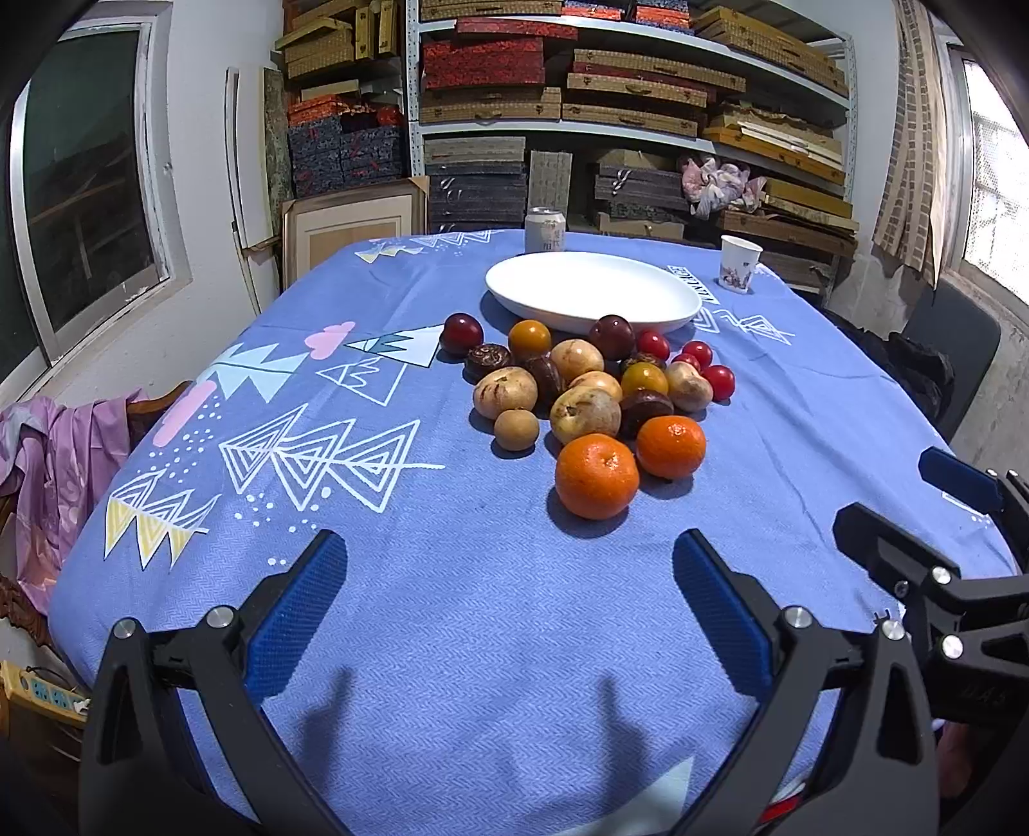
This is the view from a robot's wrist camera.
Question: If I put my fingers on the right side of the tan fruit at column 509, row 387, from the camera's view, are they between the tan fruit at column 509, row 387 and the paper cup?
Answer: yes

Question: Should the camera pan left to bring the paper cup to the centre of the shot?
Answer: no

